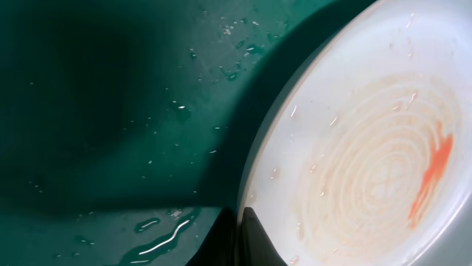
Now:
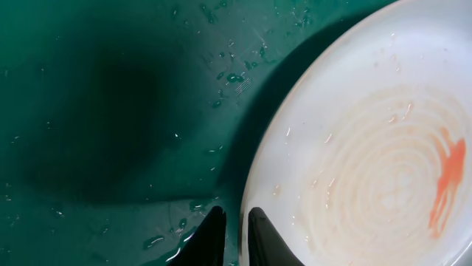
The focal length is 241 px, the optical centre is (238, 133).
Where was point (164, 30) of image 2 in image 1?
out of view
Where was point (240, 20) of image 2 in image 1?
out of view
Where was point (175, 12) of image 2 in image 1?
out of view
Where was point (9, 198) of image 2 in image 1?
out of view
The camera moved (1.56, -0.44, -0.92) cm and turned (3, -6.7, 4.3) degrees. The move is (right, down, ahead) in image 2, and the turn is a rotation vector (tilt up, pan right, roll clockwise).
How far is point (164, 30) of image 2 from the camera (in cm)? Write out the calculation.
Match in image 1: out of view, so can't triangulate
Estimated depth ≈ 8.9 cm
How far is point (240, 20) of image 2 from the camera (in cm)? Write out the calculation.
Match in image 1: out of view, so can't triangulate
Estimated depth ≈ 9.5 cm
